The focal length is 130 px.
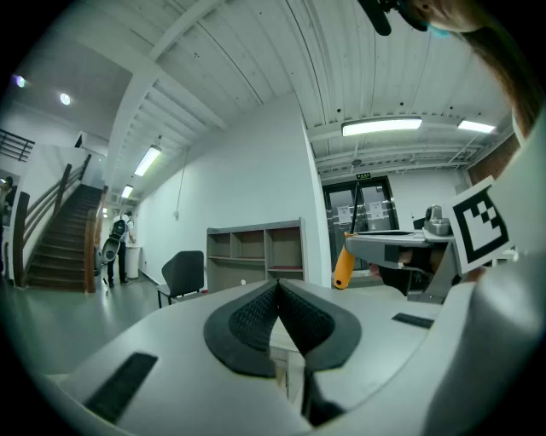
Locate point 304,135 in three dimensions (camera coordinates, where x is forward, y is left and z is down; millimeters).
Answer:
(1062, -290, -752)

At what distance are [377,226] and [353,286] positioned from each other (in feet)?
5.373

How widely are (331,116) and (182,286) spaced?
108.75 inches

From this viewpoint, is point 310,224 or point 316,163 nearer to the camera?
point 310,224

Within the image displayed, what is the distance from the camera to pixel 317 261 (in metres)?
0.805

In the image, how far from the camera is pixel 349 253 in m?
0.161

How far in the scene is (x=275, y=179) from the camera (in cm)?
105.9

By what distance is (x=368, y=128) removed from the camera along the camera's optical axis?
1152 millimetres

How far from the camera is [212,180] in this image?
4.672 ft

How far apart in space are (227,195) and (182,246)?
3.347 ft

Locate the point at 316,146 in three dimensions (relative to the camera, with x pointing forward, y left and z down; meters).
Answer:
(2.201, -0.804, -1.345)

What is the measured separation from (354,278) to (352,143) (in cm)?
284.3

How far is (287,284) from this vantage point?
0.097 m

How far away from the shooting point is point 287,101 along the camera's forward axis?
3.865 feet

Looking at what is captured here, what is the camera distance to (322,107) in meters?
1.400

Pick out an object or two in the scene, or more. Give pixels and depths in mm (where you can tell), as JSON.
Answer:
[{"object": "orange handle", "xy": [343, 269], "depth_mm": 157}, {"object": "person", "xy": [119, 229]}]

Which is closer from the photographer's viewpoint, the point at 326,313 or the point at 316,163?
the point at 326,313

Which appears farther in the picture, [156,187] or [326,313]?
[156,187]
